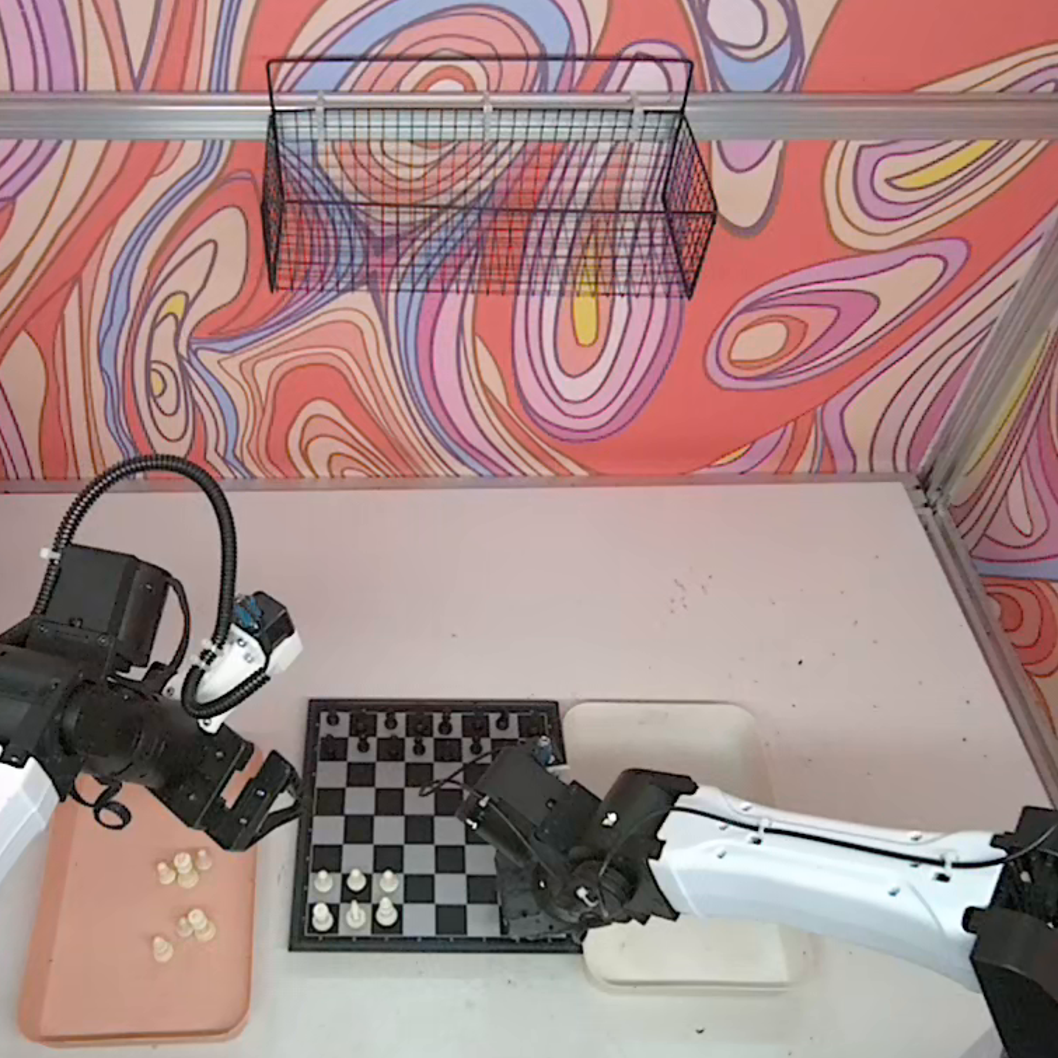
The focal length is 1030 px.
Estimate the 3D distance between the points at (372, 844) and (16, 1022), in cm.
31.9
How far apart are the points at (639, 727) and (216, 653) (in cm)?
50.4
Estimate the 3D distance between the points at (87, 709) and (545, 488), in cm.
84.2
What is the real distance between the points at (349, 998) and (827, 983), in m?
0.404
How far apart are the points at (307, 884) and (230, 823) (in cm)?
26.6
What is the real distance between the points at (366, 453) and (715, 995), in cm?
70.7
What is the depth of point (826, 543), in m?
1.244
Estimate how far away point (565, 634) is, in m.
1.100
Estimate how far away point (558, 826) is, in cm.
67.2
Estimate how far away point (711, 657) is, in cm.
108.6
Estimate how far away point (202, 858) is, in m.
0.911
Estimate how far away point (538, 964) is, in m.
0.875
